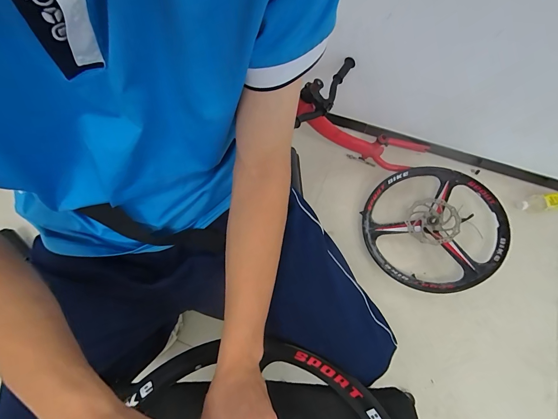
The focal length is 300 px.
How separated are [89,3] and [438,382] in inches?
41.66

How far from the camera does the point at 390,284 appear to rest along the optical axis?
94.5 cm

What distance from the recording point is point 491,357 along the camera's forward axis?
838 millimetres

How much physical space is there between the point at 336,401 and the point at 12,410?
0.471 meters

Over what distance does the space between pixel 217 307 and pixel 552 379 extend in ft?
3.181

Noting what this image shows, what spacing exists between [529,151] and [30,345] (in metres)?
1.398

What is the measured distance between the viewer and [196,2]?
8.35 inches

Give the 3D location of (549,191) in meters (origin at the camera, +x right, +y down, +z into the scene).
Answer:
(0.942, -0.064, 1.036)

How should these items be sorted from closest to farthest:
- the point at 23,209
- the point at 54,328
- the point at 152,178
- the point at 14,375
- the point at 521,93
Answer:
the point at 14,375 → the point at 54,328 → the point at 152,178 → the point at 23,209 → the point at 521,93

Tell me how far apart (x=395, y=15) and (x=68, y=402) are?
3.175ft

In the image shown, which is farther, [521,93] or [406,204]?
[406,204]

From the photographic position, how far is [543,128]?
0.974 m

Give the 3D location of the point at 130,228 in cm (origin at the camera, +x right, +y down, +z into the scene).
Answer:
(-19.3, 2.5, 38.6)

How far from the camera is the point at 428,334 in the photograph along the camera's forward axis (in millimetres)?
881

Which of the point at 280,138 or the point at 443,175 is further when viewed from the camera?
the point at 443,175

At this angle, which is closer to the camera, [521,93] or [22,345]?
[22,345]

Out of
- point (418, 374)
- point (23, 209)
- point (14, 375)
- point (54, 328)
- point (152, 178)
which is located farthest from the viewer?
point (418, 374)

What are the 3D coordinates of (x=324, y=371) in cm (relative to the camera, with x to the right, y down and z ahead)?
(6.8, 24.0, 44.2)

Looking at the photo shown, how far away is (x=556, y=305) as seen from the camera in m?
0.927

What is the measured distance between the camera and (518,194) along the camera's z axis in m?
1.063

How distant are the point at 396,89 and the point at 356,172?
33.6 cm

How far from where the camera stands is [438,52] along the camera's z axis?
67.7 centimetres

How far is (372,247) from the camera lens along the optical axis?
3.178ft
